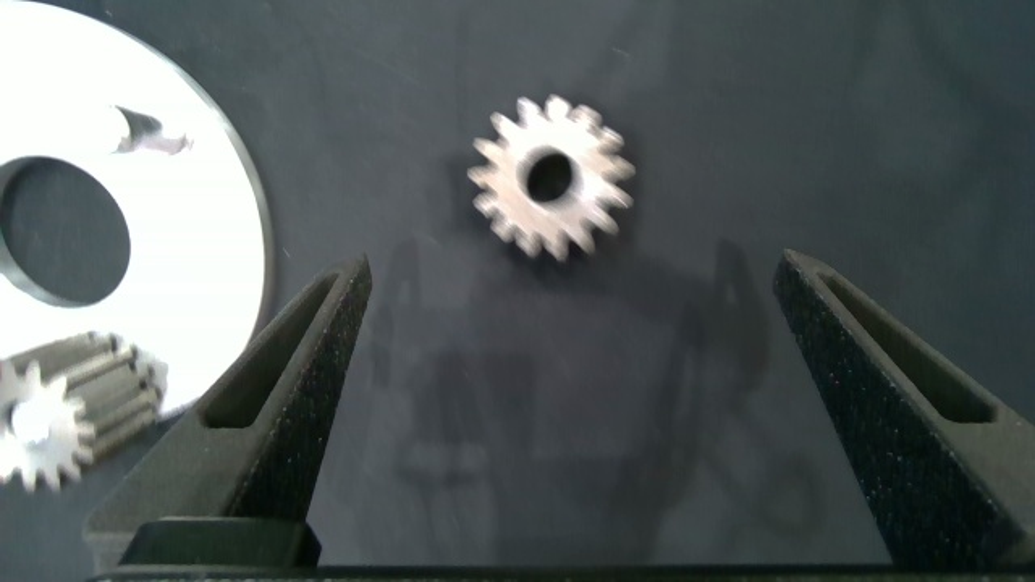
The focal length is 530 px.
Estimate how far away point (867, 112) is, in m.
0.157
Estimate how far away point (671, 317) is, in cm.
17.5
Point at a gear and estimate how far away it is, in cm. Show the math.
Position in the image: (561, 130)
Opposite edges: (513, 240), (592, 110)
Size in the image = √((592 - 513)² + (240 - 110)²) = 152 px
Actual size ≈ 4.1 cm
Depth = focal length × actual size / size in the image = 530 × 4.1 / 152 = 14.3 cm
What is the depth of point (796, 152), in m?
0.161
